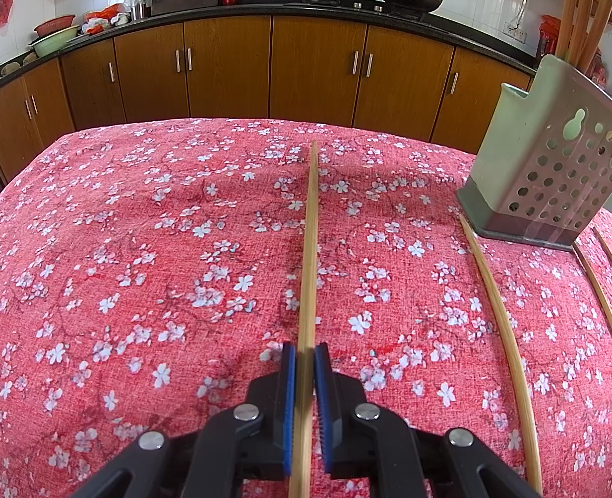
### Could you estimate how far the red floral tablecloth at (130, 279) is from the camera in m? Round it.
0.15 m

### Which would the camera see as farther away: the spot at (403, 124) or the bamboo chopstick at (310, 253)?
the spot at (403, 124)

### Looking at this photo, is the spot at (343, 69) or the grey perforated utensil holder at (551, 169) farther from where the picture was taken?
the spot at (343, 69)

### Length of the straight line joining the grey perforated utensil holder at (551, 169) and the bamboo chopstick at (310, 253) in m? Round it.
0.18 m

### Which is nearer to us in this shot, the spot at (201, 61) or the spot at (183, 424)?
the spot at (183, 424)

